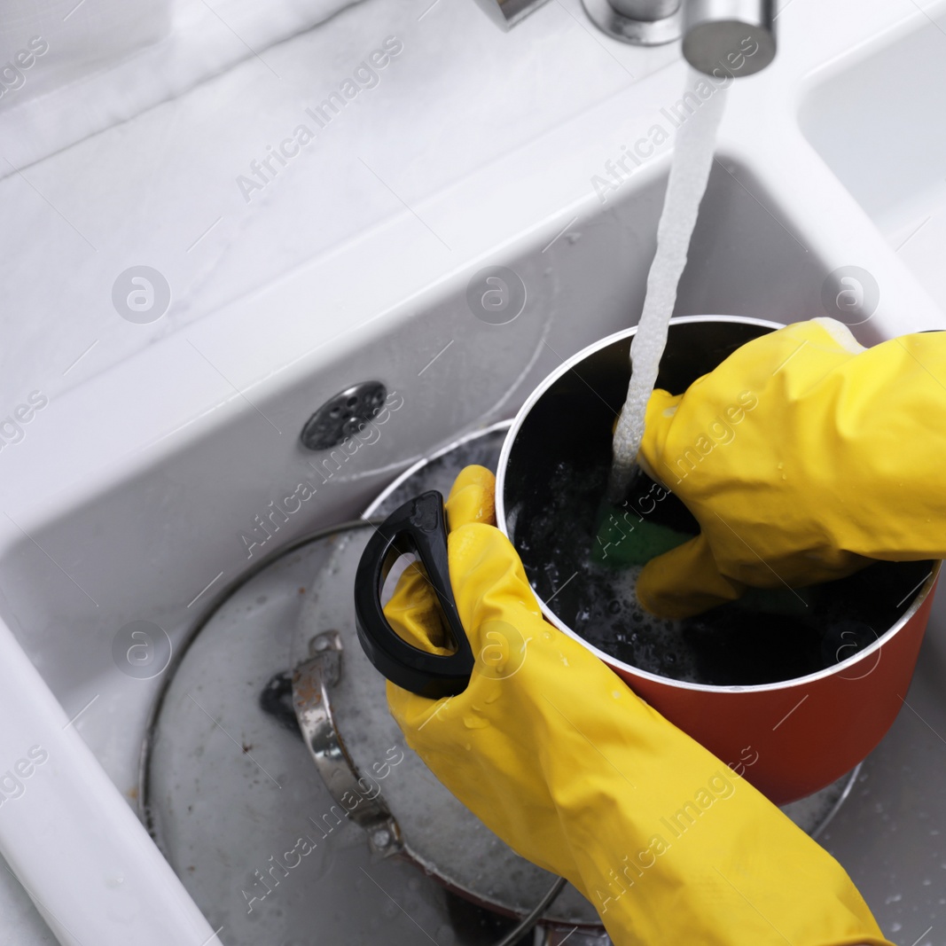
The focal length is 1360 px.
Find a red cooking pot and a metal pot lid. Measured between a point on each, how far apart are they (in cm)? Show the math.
Red cooking pot: at (748, 652), depth ~ 55.2 cm
Metal pot lid: at (410, 779), depth ~ 56.5 cm
Offset across the image ~ 15.0 cm
Depth offset = 56.5 - 55.2 = 1.3 cm
Distance = sqrt(offset across the image**2 + depth offset**2) = sqrt(15.0**2 + 1.3**2) = 15.1 cm
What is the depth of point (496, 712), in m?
0.467
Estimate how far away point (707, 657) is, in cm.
55.5
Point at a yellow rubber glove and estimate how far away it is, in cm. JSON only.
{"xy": [888, 456], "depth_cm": 45.4}
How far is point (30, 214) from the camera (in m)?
0.553
